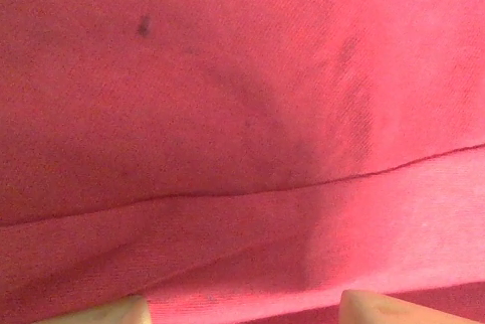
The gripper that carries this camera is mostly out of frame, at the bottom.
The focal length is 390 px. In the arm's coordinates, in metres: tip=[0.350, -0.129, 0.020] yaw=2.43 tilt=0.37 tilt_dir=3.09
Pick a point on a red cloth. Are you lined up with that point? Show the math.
Red cloth: pixel (236, 124)
Spot straight below the gripper: (238, 302)
Error right in the picture ~ 0.000 m
Error up in the picture ~ 0.045 m
Picture right, in the arm's axes = (cos(yaw), sin(yaw)) = (cos(2.43), sin(2.43)) = (-0.757, 0.653)
Picture up, in the arm's axes = (-sin(yaw), cos(yaw)) = (-0.653, -0.757)
Move = error right * picture right + error up * picture up = 0.000 * (-0.757, 0.653) + 0.045 * (-0.653, -0.757) = (-0.029, -0.034) m
Target = tip + move = (0.350, -0.129) + (-0.029, -0.034) = (0.321, -0.163) m
Distance to move = sqrt((-0.029)**2 + (-0.034)**2) = 0.045 m
Lined up (within 0.02 m)? 0.045 >= 0.02, so no
